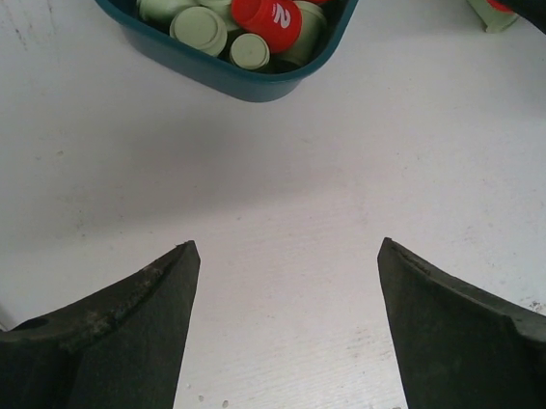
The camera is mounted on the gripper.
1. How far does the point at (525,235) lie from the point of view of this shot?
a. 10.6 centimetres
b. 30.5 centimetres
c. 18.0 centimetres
b. 30.5 centimetres
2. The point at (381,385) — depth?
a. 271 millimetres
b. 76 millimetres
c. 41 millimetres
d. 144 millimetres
a. 271 millimetres
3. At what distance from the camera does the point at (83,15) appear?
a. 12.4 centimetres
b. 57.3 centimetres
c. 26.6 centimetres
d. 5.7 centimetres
c. 26.6 centimetres
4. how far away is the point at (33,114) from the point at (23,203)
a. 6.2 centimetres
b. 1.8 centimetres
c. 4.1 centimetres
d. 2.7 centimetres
a. 6.2 centimetres
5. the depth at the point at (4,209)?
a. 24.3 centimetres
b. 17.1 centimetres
a. 24.3 centimetres
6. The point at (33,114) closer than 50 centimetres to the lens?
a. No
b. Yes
b. Yes
